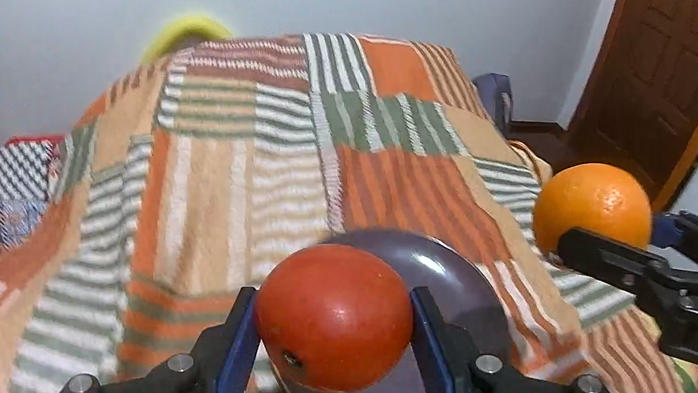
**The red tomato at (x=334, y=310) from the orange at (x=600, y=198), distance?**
Approximately 13.0 centimetres.

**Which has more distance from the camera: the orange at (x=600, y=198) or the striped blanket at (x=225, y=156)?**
The striped blanket.

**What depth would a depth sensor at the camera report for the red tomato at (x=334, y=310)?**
Approximately 9.4 centimetres.

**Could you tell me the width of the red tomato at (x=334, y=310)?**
Approximately 4.7 centimetres.

